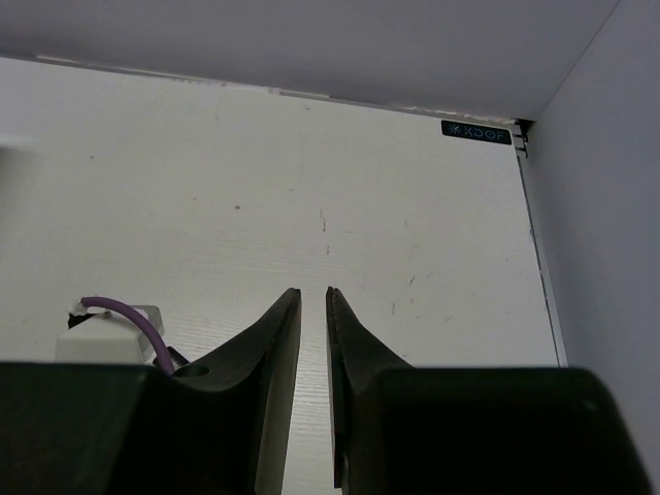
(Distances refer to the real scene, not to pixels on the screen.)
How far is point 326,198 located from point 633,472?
51.0 centimetres

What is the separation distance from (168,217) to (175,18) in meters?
0.294

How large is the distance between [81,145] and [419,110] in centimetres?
50.4

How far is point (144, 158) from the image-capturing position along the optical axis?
1.754 feet

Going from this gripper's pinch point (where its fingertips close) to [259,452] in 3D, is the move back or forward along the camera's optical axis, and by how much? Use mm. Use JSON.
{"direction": "back", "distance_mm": 81}

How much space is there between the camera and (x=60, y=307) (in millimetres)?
426

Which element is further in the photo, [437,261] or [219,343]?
[437,261]

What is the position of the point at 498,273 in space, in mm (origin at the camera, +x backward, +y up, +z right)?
(-501, -25, 209)

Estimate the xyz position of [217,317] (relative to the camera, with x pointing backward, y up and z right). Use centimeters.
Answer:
(-43.7, -6.9, -12.3)

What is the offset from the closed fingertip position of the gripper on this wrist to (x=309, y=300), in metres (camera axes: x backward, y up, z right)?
(-0.308, -0.036, -0.017)

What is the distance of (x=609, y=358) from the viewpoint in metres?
0.432

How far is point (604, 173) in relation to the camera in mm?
480

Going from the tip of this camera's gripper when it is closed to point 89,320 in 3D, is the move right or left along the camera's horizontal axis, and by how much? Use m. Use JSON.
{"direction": "left", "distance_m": 0.161}

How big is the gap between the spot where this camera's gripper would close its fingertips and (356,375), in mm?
78

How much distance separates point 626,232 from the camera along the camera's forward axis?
1.424 ft

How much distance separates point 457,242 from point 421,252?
0.052 m

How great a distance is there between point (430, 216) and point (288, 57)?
12.55 inches

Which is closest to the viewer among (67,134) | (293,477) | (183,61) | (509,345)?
(293,477)

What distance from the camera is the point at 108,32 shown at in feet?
1.927

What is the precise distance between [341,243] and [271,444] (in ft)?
1.382

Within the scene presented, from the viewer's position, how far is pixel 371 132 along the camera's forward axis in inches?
23.58

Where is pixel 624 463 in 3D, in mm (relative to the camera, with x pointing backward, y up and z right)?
(-30, -16, 22)

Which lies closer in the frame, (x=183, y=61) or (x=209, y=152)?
(x=209, y=152)

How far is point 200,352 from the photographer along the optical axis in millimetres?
417

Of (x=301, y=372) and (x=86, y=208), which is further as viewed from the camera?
(x=86, y=208)

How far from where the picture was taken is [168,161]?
53.5cm

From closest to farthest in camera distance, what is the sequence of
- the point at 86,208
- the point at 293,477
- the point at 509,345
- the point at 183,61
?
the point at 293,477 < the point at 509,345 < the point at 86,208 < the point at 183,61
